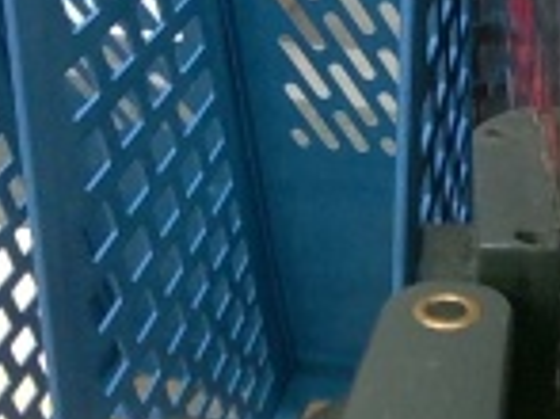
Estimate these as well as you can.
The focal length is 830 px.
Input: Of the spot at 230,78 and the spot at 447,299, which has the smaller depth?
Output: The spot at 447,299
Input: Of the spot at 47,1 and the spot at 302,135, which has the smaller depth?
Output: The spot at 47,1
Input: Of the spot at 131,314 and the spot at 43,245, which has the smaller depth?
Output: The spot at 43,245
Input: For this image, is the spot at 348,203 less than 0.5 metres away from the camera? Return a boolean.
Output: True
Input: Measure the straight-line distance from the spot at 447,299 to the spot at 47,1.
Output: About 0.143 metres
